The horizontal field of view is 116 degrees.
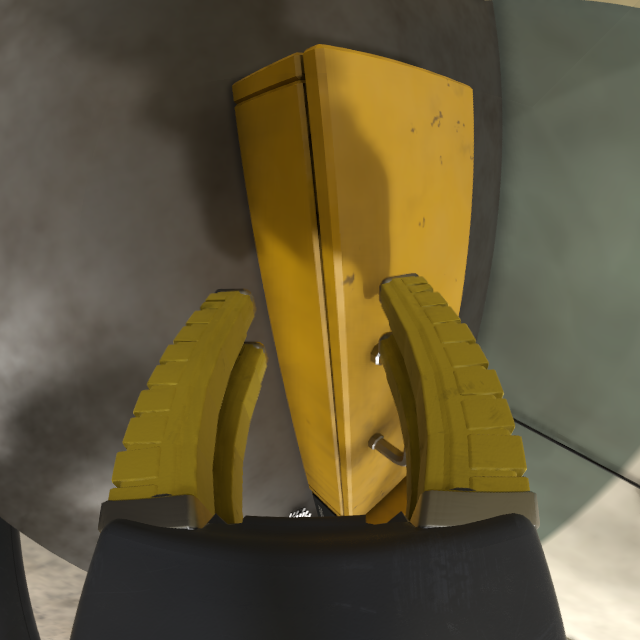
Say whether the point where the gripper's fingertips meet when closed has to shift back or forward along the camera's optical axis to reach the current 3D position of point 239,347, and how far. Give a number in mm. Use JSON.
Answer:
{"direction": "back", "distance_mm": 25}

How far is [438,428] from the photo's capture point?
0.224 feet

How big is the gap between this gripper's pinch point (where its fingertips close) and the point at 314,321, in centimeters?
4.8

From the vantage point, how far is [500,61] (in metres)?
0.35

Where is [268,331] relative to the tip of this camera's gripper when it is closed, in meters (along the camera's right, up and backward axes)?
(-0.041, -0.006, -0.106)

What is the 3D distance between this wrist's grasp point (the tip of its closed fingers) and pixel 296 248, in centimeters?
5.5

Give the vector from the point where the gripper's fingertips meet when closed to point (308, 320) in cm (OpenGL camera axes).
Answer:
(-0.7, 0.3, -5.3)

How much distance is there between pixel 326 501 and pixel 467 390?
369 mm

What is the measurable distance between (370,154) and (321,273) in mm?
69

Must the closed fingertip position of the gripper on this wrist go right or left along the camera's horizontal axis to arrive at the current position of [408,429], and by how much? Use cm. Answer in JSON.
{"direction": "right", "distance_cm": 3.2}

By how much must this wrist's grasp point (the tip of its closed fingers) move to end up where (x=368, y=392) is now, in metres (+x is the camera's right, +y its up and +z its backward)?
(0.036, -0.049, -0.076)

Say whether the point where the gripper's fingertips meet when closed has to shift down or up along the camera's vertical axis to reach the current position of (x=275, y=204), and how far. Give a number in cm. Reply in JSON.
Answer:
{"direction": "up", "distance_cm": 7.1}

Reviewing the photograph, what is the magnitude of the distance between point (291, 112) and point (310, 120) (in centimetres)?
1.5

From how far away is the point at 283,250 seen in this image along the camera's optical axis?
0.19 metres

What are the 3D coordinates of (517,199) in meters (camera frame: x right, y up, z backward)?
(0.358, 0.218, -0.464)

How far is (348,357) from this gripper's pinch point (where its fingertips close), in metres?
0.05

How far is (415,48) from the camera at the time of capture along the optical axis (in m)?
0.23

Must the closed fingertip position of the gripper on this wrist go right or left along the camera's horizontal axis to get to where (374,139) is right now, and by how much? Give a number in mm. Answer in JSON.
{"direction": "right", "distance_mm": 28}

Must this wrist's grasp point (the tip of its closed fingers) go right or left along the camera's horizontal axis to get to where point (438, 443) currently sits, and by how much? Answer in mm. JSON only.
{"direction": "right", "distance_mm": 27}

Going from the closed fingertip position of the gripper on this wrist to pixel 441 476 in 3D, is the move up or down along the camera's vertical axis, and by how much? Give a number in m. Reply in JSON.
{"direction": "down", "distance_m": 0.029}
